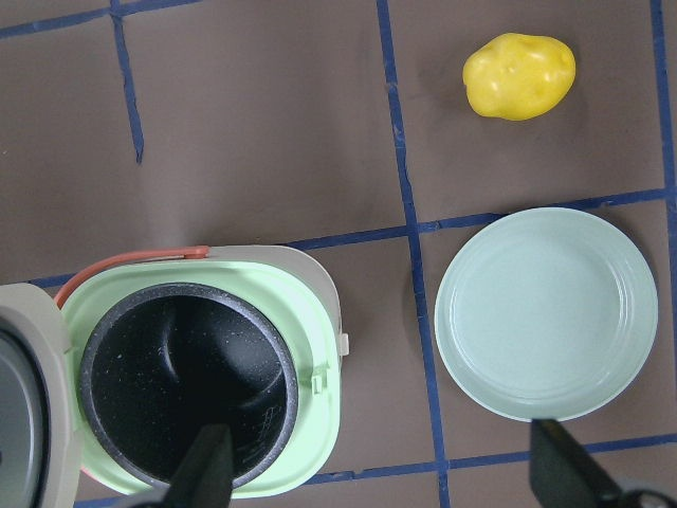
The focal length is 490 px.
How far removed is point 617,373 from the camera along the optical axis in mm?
456

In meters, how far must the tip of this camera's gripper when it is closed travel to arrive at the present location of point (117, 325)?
0.207

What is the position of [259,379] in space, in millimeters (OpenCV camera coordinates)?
(-68, 106, 416)

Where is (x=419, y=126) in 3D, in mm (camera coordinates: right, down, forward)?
(72, -117, 451)

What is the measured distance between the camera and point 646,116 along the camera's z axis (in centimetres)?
43.9

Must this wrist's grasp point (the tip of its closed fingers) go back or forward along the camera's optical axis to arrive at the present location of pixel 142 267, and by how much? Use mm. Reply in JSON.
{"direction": "forward", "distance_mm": 147}

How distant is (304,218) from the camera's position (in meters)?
0.467

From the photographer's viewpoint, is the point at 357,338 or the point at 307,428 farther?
the point at 357,338

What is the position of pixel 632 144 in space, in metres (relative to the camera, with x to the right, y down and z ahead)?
(0.263, -0.099, 0.442)

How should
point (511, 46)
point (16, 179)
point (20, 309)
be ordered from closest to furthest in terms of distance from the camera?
point (20, 309)
point (511, 46)
point (16, 179)

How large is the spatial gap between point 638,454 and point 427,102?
0.396m

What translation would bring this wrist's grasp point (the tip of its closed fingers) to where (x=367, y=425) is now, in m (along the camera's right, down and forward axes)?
(0.015, 0.113, 0.329)

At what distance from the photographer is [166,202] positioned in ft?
1.548

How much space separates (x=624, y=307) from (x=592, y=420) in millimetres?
116

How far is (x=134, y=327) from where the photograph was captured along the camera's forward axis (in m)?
0.334

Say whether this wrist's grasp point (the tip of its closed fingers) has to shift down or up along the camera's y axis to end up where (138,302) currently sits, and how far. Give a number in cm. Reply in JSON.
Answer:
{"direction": "up", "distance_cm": 2.9}

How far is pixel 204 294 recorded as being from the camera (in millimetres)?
293

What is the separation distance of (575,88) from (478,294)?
204 millimetres

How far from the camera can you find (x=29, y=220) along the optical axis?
1.579 feet

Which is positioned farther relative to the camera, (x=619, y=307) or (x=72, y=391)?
(x=619, y=307)

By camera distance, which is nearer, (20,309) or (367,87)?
(20,309)

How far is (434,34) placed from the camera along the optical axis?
0.440 m

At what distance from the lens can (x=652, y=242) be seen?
1.483 feet

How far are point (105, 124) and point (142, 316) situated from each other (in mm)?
229

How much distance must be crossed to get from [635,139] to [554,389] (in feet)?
0.792

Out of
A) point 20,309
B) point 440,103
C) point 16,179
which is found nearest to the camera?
point 20,309

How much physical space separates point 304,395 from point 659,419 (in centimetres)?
37.9
